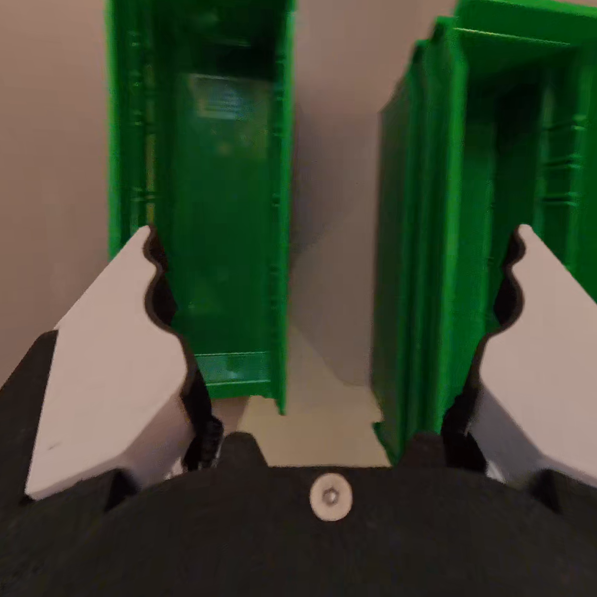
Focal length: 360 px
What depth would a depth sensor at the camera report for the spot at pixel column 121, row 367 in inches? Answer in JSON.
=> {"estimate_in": 3.1}
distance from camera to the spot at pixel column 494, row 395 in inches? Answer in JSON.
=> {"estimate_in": 2.6}
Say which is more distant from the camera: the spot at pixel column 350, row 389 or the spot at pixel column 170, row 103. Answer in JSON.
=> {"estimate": "spot at pixel column 350, row 389"}
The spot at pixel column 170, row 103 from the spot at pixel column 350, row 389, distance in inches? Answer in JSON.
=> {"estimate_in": 11.7}
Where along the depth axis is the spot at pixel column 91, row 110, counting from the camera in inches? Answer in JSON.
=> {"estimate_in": 11.2}
